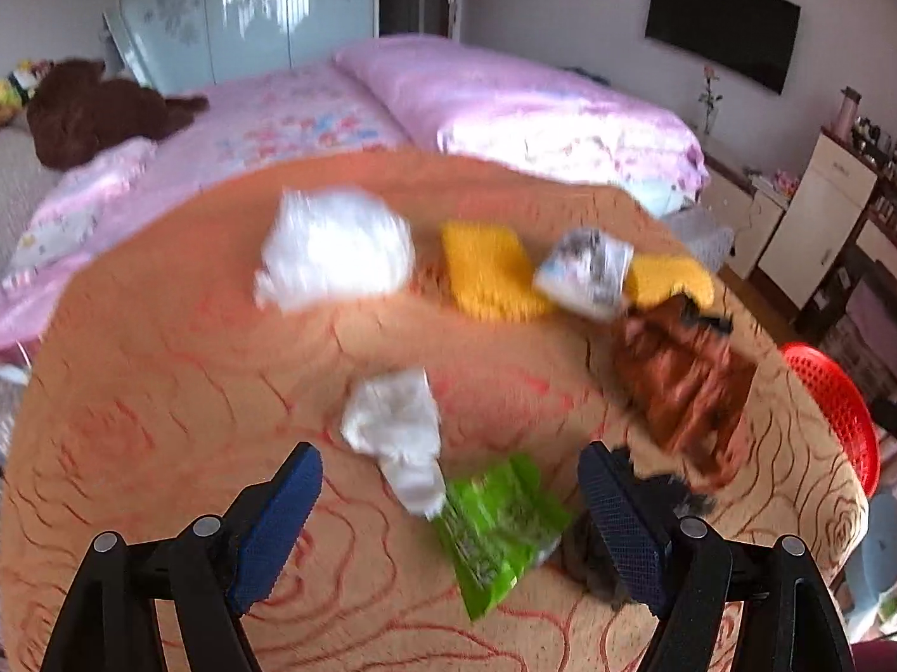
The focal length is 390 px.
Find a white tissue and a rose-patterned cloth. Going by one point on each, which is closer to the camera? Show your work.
White tissue: pixel (392, 419), depth ≈ 16.3 cm
Rose-patterned cloth: pixel (170, 394), depth ≈ 18.6 cm
Compare the depths: 16.3 < 18.6
Closer to the camera: white tissue
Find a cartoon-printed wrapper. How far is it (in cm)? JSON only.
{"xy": [498, 525], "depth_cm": 13.8}
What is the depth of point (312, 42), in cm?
246.9
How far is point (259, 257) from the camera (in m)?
0.270
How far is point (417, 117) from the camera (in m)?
0.704
